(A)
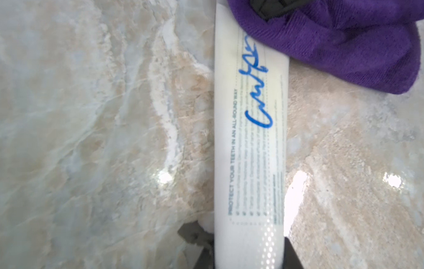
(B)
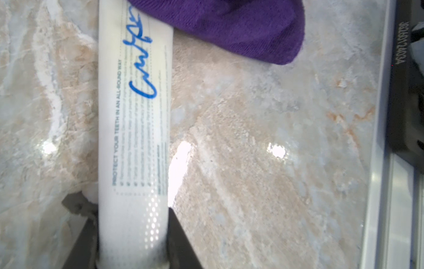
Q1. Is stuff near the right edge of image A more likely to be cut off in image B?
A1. no

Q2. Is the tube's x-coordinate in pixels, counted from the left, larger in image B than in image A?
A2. no

